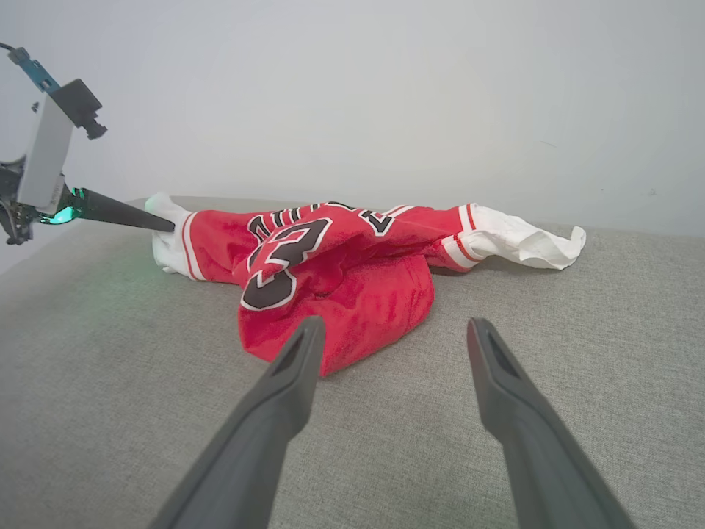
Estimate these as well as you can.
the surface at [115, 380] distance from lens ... 30 cm
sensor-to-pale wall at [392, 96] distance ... 53 cm
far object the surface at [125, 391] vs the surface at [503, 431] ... The surface at [125, 391]
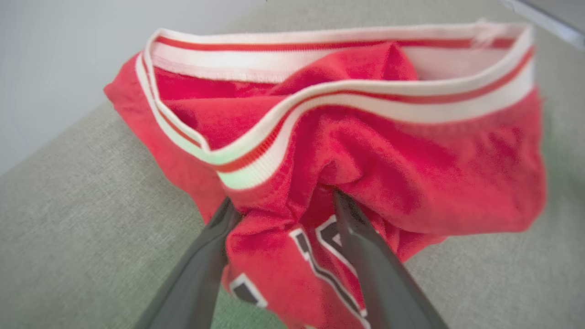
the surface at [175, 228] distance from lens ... 15 cm
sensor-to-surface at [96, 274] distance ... 13 cm
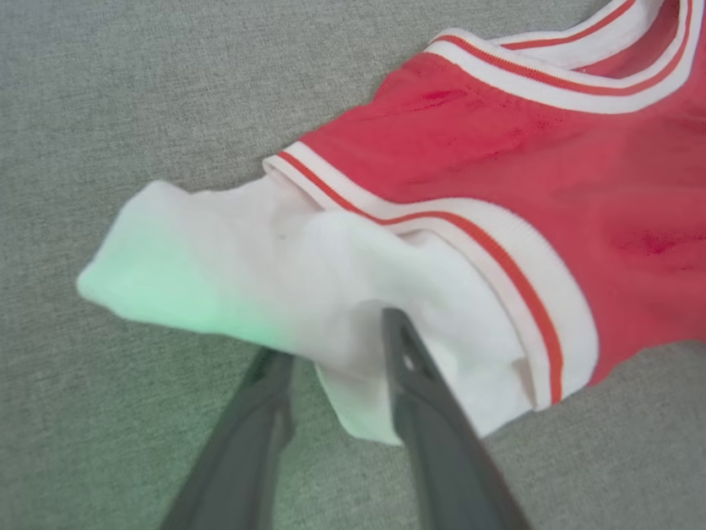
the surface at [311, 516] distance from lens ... 14 cm
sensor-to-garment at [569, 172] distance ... 15 cm
